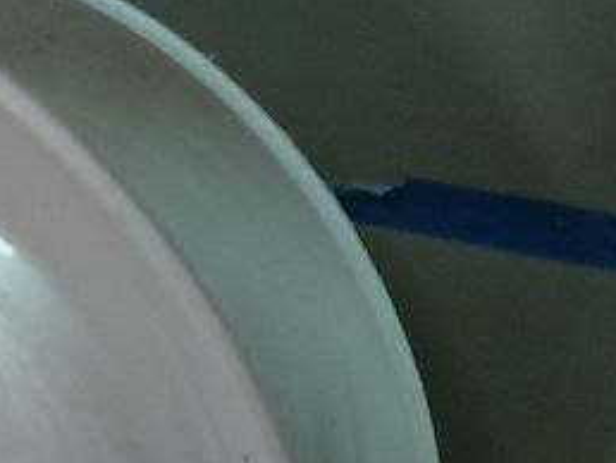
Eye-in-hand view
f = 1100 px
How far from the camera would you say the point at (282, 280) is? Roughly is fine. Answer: Approximately 20 centimeters.
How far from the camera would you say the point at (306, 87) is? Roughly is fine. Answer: Approximately 20 centimeters.
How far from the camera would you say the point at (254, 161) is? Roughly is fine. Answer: Approximately 20 centimeters.
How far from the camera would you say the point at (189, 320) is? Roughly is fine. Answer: Approximately 17 centimeters.
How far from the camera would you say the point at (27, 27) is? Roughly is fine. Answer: Approximately 20 centimeters.
